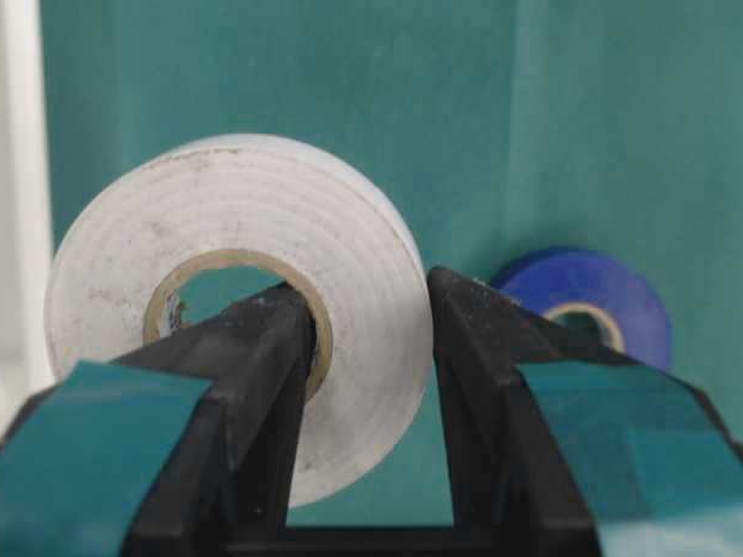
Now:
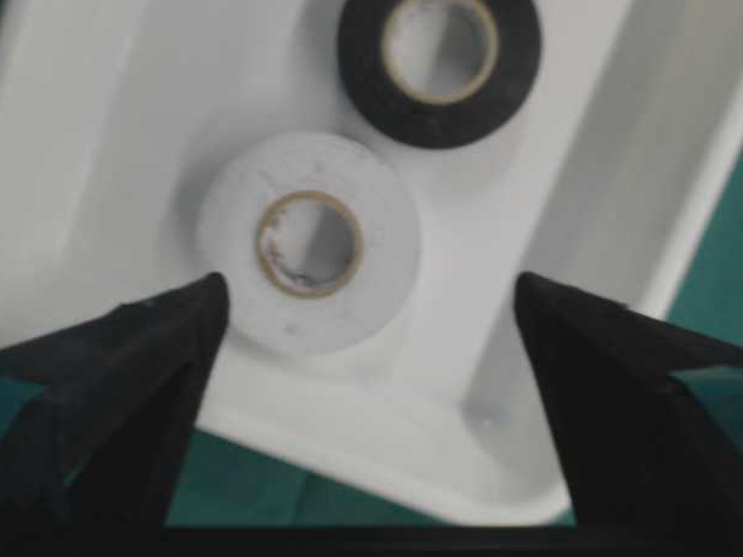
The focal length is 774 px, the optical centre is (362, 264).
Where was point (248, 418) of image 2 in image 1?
out of view
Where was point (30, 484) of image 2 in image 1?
on the gripper
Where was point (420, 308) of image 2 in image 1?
out of view
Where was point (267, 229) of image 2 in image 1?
out of view
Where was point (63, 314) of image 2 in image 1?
out of view
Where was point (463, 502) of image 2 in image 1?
out of view
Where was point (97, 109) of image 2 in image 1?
out of view
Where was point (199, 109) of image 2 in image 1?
out of view
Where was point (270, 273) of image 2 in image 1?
out of view
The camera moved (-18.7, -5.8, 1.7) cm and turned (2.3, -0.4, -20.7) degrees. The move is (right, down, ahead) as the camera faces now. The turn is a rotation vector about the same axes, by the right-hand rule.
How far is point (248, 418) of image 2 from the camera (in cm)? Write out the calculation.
Same point in image 1: out of view, so can't triangulate
Depth: about 25.1 cm
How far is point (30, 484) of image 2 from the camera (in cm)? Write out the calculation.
Same point in image 1: it moves with the camera, so can't triangulate
Depth: about 9.0 cm
